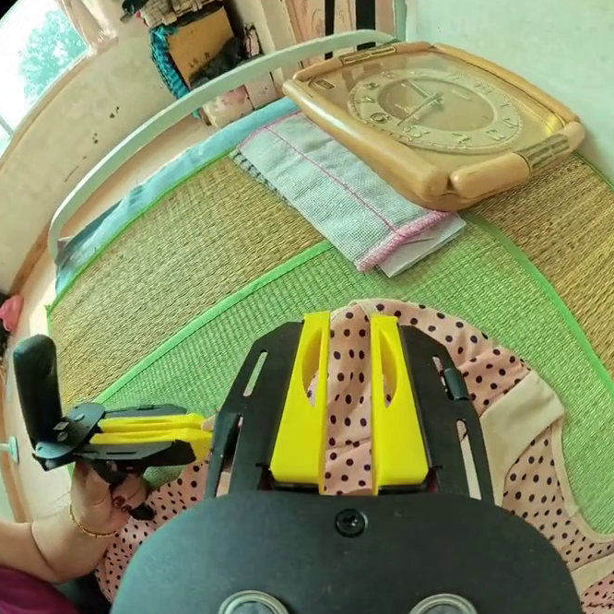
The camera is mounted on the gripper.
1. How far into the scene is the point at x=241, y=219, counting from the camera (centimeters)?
31.7 centimeters.
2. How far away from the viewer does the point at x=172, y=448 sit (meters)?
0.168 meters.
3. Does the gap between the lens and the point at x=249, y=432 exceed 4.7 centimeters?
Yep.
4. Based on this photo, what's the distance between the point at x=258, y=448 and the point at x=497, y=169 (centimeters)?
26.8 centimeters.
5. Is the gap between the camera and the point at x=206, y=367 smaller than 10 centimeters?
Nope.
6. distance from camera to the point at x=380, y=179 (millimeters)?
269 millimeters.
